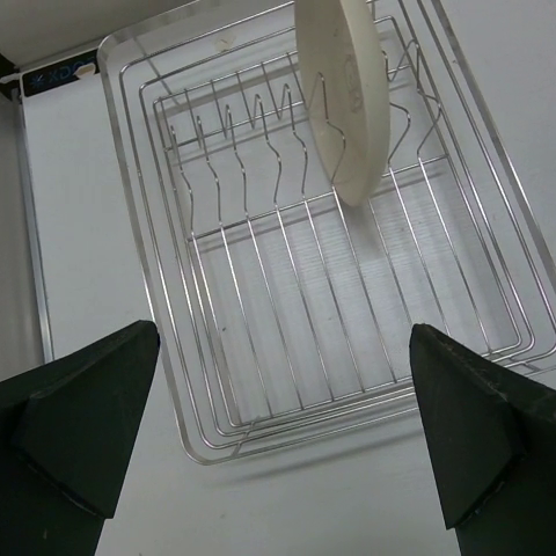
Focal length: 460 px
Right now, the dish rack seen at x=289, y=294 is 31.8 cm from the gripper tips.
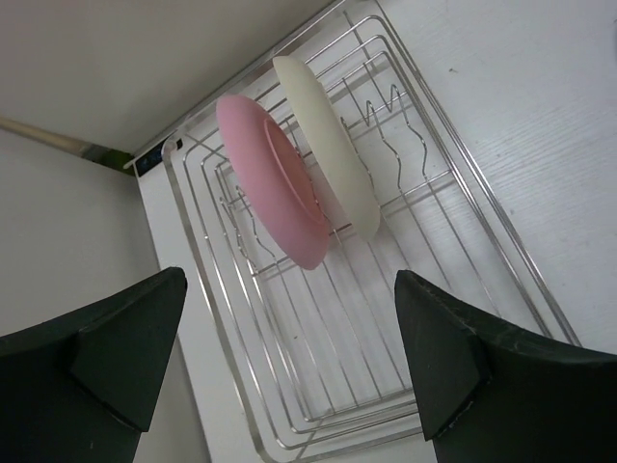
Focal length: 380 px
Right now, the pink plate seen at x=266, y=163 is 18.5 cm from the gripper tips.
